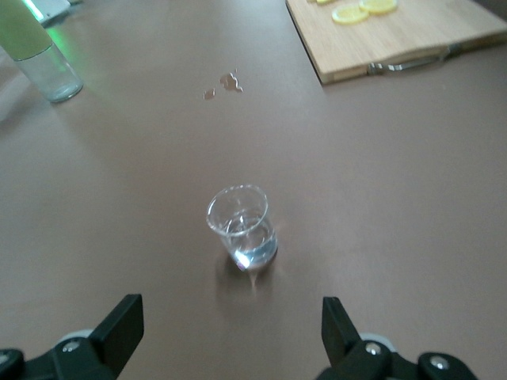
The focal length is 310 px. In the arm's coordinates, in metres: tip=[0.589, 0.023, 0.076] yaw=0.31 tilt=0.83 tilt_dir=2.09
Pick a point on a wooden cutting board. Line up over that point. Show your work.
Wooden cutting board: at (426, 31)
Going straight down, the gripper lands at: (265, 340)
Error right in the picture ~ 0.238 m
Error up in the picture ~ 0.368 m
Picture right, in the arm's axes = (cos(yaw), sin(yaw)) = (cos(0.31), sin(0.31)) = (0.952, 0.305)
Picture up, in the arm's axes = (-sin(yaw), cos(yaw)) = (-0.305, 0.952)
Move = error right * picture right + error up * picture up = 0.238 * (0.952, 0.305) + 0.368 * (-0.305, 0.952) = (0.114, 0.423) m
Target = tip + move = (0.589, 0.023) + (0.114, 0.423) = (0.703, 0.446) m
Length of the move = sqrt(0.114**2 + 0.423**2) = 0.438 m
Lined up before moving (within 0.02 m)? 0.438 >= 0.02, so no
